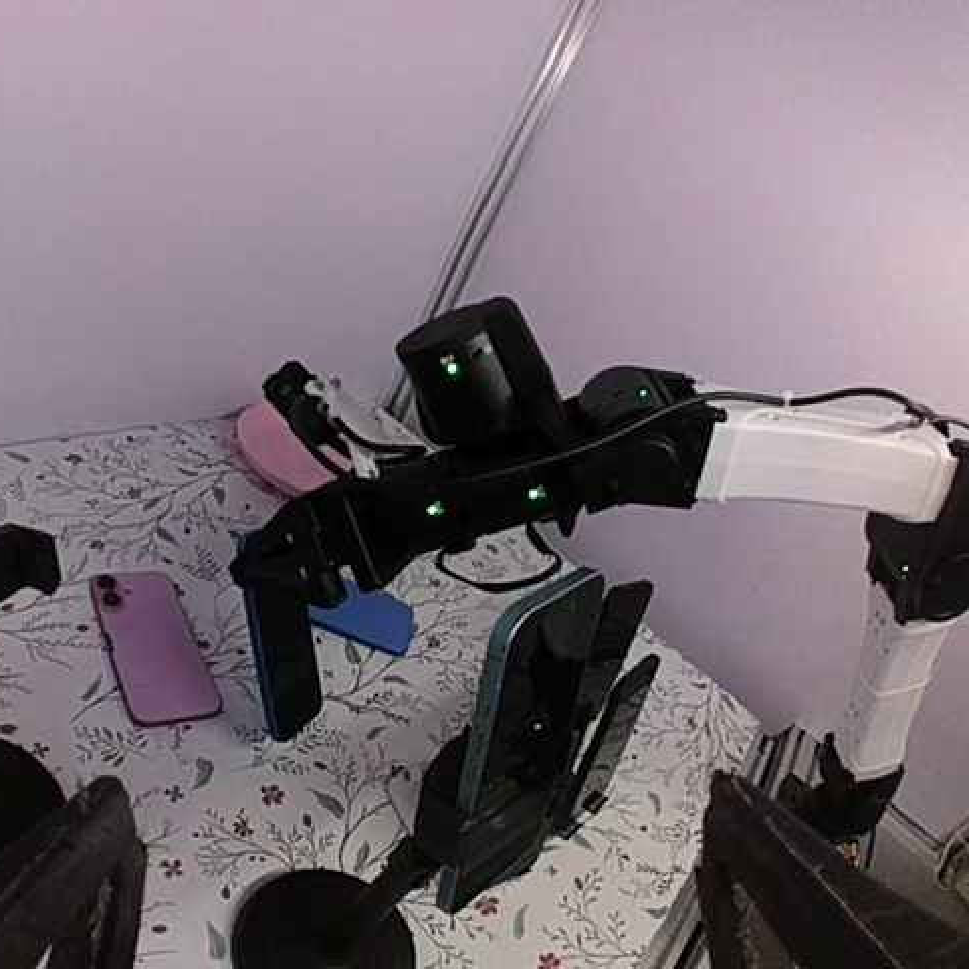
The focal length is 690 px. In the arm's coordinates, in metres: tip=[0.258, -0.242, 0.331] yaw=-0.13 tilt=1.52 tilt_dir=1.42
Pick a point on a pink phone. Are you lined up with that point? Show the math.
Pink phone: at (162, 671)
Going straight down, the gripper lands: below the image
Error right in the image ≈ -0.065 m
Error up in the image ≈ 0.286 m
Image right, in the arm's axes = (cos(yaw), sin(yaw)) = (cos(-0.13), sin(-0.13)) = (0.992, -0.130)
Image up, in the arm's axes = (-sin(yaw), cos(yaw)) = (0.130, 0.992)
Move = error right × image right + error up × image up = -0.065 × (0.992, -0.130) + 0.286 × (0.130, 0.992) = (-0.027, 0.292) m
Goal = tip + move = (0.258, -0.242) + (-0.027, 0.292) = (0.231, 0.050) m
Distance to move = √((-0.027)² + 0.292²) = 0.293 m
Lined up (within 0.02 m)? 0.293 ≥ 0.02, so no
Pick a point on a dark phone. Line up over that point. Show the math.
Dark phone: at (277, 616)
Going straight down, the gripper lands: below the image
Error right in the image ≈ -0.002 m
Error up in the image ≈ 0.282 m
Image right, in the arm's axes = (cos(yaw), sin(yaw)) = (cos(-0.13), sin(-0.13)) = (0.992, -0.130)
Image up, in the arm's axes = (-sin(yaw), cos(yaw)) = (0.130, 0.992)
Move = error right × image right + error up × image up = -0.002 × (0.992, -0.130) + 0.282 × (0.130, 0.992) = (0.035, 0.280) m
Goal = tip + move = (0.258, -0.242) + (0.035, 0.280) = (0.293, 0.038) m
Distance to move = √(0.035² + 0.280²) = 0.282 m
Lined up to begin with (within 0.02 m)? 0.282 ≥ 0.02, so no
